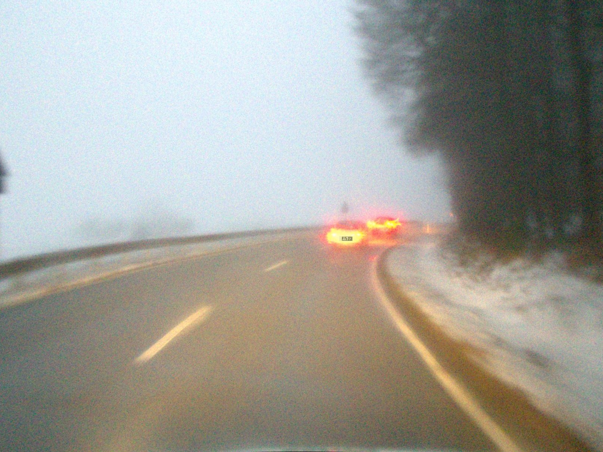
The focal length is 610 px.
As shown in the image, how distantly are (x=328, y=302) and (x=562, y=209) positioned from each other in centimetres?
661

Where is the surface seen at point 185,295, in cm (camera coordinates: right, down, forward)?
(-224, 129, 1179)

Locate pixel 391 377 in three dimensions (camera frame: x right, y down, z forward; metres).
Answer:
(0.91, 1.47, 6.16)

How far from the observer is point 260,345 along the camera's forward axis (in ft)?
24.8

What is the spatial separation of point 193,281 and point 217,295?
2616mm

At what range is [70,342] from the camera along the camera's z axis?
7.42 metres

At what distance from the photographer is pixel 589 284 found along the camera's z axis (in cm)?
1241

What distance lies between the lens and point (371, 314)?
34.1 ft

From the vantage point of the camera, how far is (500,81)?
23939mm

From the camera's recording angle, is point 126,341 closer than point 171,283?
Yes

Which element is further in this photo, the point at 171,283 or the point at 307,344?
the point at 171,283

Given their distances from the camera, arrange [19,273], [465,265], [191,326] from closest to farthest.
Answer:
[191,326], [19,273], [465,265]

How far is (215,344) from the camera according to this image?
7.58m

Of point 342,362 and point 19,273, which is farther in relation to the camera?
point 19,273

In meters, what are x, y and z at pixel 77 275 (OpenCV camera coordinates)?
(-5.51, 1.16, 14.92)

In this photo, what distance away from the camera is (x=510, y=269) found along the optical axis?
16.1 m

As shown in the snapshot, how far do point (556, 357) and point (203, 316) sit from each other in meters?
5.19

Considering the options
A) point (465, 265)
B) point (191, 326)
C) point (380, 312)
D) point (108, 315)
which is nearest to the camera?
point (191, 326)

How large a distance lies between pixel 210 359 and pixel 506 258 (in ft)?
42.5

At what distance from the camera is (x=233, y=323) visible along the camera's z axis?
905 centimetres

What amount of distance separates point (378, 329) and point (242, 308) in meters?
2.64

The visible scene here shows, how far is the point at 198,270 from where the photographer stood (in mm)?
17544

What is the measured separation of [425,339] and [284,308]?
3118mm
